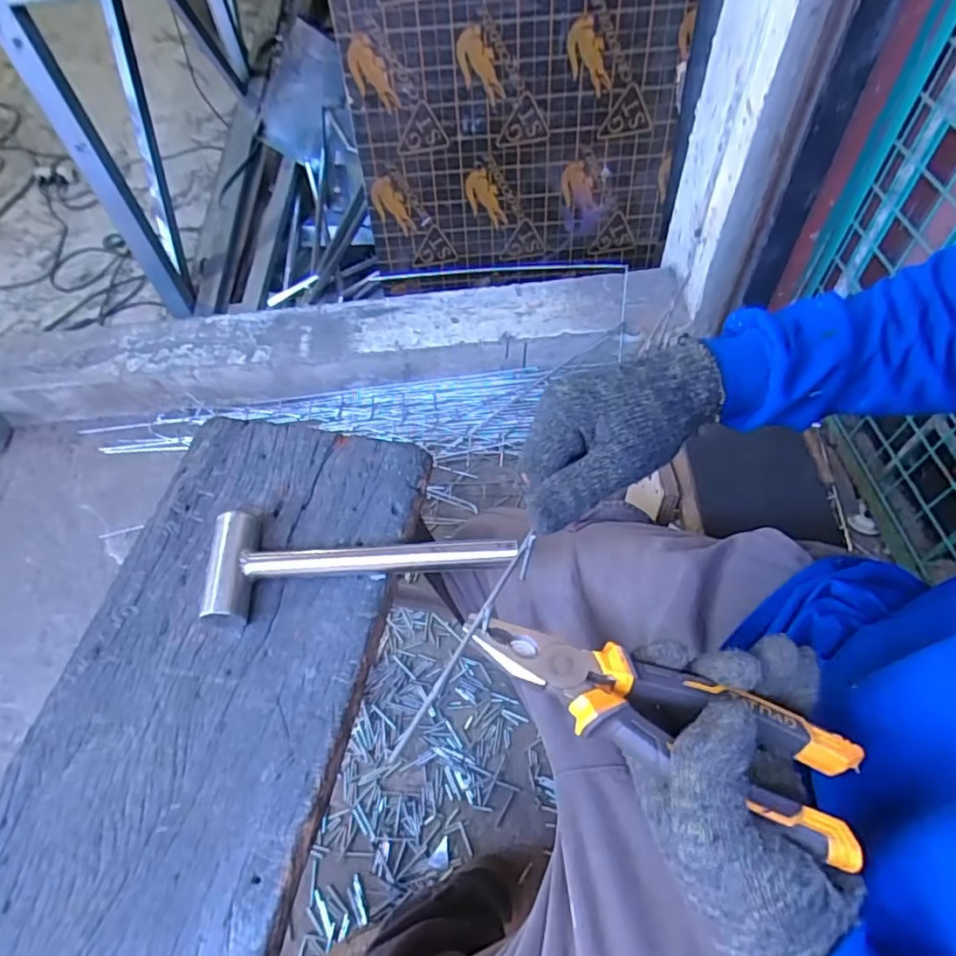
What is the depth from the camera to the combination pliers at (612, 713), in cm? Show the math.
Edges: (473, 635), (857, 839)
True size parallel to the image plane: about 21.5 cm
Size in pixels = sqrt((857 - 473)^2 + (839 - 635)^2) = 435 px
Focal length: about 590 px
Distance = focal length * true size / size in pixels = 590 * 21.5 / 435 = 29.2 cm
